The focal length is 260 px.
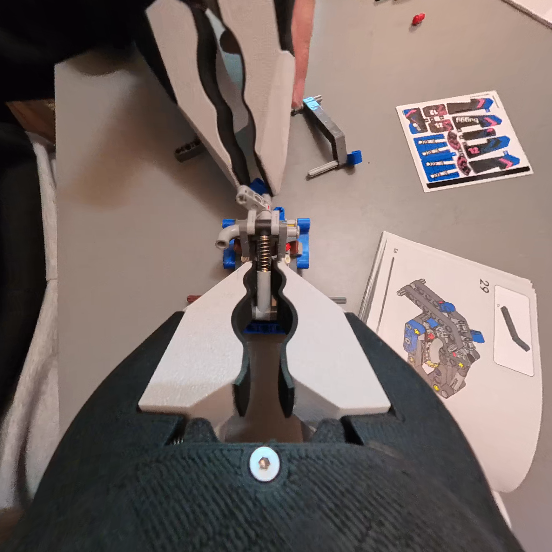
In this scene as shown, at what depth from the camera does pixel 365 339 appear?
0.274 ft

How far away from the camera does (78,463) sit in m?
0.050

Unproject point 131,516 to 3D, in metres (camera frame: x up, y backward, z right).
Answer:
(-0.040, -0.040, -0.024)

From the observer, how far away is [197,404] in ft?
0.203

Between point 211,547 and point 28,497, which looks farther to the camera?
point 28,497

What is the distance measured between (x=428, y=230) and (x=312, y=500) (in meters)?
0.196

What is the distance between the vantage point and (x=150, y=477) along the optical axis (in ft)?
0.148

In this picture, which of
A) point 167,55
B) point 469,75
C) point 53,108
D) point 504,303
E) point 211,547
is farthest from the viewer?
point 53,108

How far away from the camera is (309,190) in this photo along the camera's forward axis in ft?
0.654

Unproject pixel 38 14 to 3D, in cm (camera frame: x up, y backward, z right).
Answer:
(20.6, -20.1, -18.7)

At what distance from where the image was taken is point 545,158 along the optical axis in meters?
0.211

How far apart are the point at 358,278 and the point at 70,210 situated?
0.219 metres

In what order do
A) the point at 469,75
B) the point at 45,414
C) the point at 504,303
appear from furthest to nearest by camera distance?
the point at 469,75
the point at 45,414
the point at 504,303

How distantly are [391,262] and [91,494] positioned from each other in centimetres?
18.5

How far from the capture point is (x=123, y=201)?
7.56 inches

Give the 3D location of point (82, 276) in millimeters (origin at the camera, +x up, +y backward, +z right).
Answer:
(0, -176, -138)

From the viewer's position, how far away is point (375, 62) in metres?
0.231

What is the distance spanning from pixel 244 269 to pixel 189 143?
0.134 m

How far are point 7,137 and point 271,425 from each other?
0.351m

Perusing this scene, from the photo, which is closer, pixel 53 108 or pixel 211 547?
pixel 211 547

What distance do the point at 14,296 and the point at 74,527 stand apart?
0.783 ft

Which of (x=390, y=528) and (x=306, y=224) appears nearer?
(x=390, y=528)

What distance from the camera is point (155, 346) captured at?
3.05 inches
